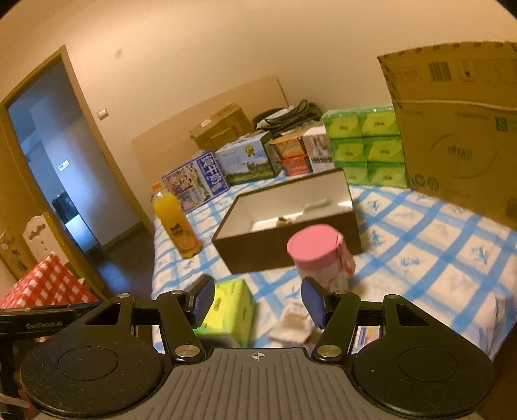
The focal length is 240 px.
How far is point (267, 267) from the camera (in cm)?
58.8
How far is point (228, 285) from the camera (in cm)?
47.0
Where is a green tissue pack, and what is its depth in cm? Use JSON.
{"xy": [386, 148], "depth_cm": 62.1}
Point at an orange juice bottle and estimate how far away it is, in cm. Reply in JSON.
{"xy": [165, 204], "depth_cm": 72.8}
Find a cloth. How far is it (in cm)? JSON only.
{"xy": [433, 253], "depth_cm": 40.8}
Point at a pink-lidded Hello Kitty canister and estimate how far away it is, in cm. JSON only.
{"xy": [318, 251], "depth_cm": 37.6}
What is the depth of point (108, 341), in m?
0.058
